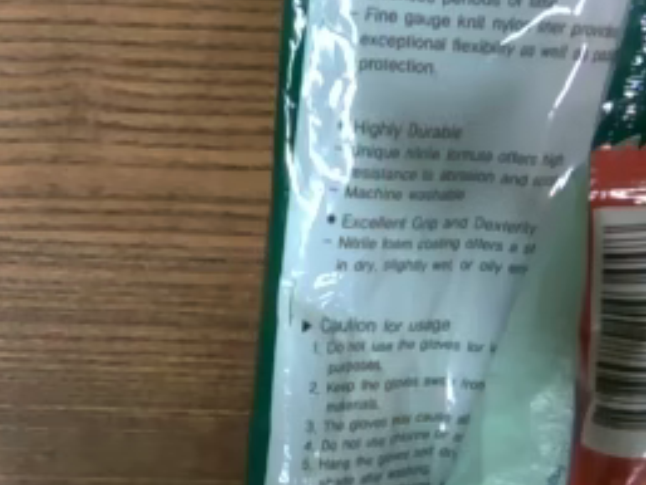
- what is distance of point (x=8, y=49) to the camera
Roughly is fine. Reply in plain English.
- 13 centimeters, roughly.
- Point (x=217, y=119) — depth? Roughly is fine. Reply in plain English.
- That's 14 centimeters.
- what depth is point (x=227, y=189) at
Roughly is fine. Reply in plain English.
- Point (x=227, y=189) sits about 15 centimeters away.
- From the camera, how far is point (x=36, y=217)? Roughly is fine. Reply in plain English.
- Its depth is about 14 centimeters.
